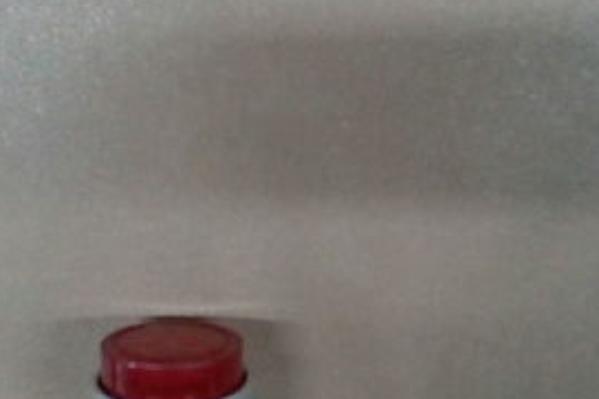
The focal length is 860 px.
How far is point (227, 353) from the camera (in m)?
0.14
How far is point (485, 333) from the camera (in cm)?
15.3
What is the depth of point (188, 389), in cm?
13.3
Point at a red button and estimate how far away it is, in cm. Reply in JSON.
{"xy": [166, 360], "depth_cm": 13.4}
